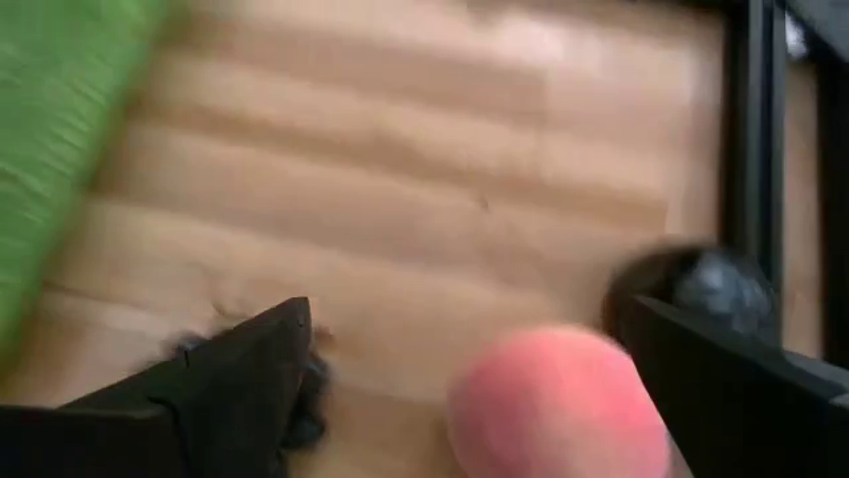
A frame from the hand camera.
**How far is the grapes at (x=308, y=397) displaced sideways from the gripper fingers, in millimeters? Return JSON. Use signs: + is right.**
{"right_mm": -67}

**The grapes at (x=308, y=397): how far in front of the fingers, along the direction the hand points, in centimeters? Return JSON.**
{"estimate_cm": 6.1}

